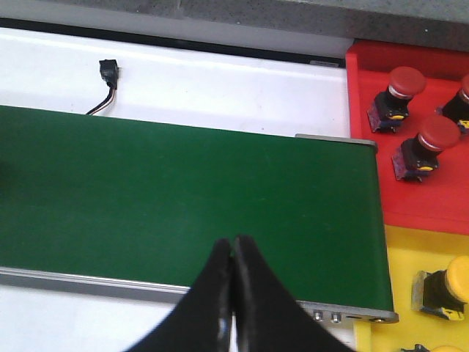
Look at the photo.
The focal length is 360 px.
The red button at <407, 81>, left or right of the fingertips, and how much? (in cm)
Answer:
Right: 17.4 cm
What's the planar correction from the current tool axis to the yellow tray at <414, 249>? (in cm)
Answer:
Right: 17.5 cm / down: 13.1 cm
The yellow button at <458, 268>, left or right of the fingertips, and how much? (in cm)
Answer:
Right: 17.0 cm
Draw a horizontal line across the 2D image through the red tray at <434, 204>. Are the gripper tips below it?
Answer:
Yes
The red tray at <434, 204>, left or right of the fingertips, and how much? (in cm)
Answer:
Right: 20.9 cm
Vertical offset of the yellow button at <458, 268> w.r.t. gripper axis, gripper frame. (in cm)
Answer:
Down: 10.0 cm
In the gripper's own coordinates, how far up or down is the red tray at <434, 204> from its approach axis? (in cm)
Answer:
Down: 10.1 cm
